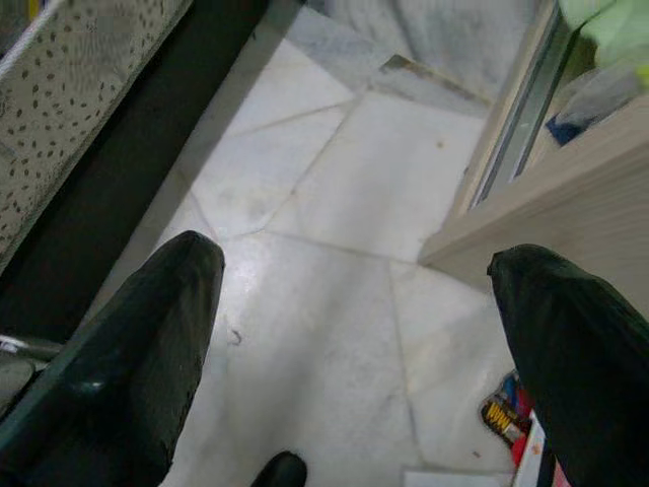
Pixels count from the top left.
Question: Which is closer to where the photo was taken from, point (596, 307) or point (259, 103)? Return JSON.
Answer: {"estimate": "point (596, 307)"}

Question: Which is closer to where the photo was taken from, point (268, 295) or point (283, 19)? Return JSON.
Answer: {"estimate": "point (268, 295)"}

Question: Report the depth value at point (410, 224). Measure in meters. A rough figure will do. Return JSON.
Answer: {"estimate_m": 0.69}

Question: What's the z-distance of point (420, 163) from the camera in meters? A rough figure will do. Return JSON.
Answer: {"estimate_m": 0.72}

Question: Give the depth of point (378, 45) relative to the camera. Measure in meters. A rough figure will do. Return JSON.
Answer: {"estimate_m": 0.77}

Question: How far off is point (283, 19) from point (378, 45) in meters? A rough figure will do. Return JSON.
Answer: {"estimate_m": 0.19}

